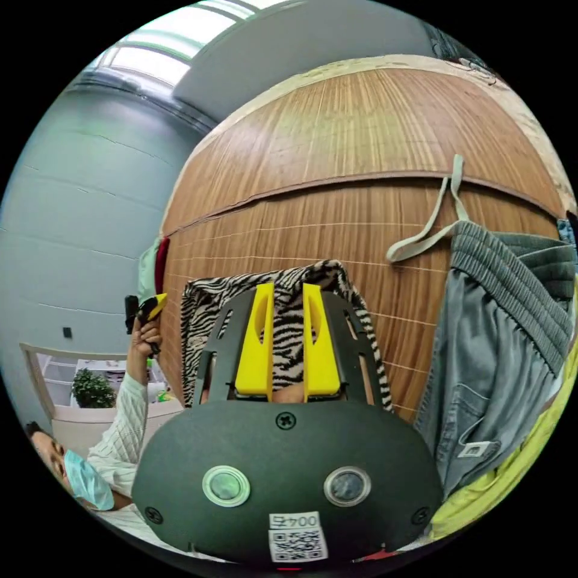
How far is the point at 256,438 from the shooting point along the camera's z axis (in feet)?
0.13

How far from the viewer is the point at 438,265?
0.570ft

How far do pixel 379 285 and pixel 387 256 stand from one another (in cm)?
4.1

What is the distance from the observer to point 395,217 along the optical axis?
20.8 centimetres

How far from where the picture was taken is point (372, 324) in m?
0.22

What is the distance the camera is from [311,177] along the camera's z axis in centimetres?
28.6

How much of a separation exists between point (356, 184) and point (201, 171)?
80.3cm

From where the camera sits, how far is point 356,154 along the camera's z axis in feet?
0.77

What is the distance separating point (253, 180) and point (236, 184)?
3.28 inches

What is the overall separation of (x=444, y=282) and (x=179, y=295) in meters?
0.77

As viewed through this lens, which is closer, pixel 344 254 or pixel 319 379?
pixel 319 379

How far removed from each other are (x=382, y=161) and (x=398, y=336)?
280 millimetres

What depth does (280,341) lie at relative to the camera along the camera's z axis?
0.801 ft

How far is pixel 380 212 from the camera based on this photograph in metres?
0.22

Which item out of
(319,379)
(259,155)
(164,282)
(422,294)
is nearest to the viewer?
(319,379)

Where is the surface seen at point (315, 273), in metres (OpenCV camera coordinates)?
(0.033, -0.029, 0.224)

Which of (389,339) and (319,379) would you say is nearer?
(319,379)

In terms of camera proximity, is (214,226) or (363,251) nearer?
(363,251)

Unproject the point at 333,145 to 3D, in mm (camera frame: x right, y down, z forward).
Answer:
(87, -305, 260)

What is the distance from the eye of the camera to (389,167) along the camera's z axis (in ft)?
0.66

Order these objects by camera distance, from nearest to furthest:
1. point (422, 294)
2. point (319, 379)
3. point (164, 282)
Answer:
point (319, 379) → point (422, 294) → point (164, 282)

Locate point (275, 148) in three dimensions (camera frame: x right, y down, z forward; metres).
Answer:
(-0.042, -0.388, 0.350)

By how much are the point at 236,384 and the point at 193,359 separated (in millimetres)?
430
